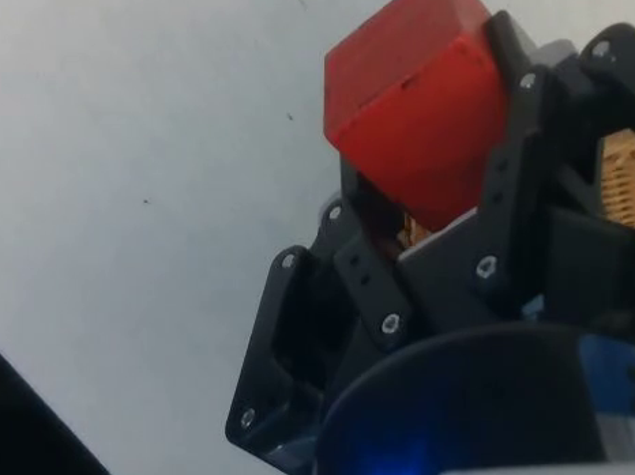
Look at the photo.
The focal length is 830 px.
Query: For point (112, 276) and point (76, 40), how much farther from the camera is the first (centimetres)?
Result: ~10.7 cm.
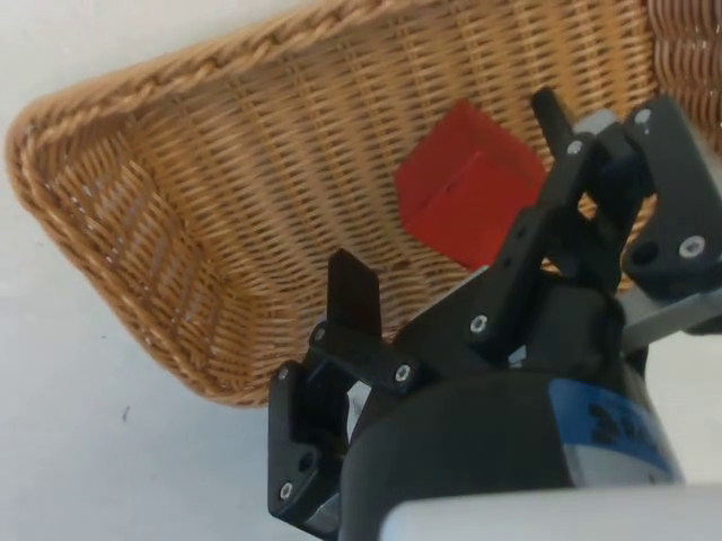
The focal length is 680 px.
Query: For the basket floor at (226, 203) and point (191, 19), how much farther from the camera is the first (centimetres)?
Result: ~4.6 cm.
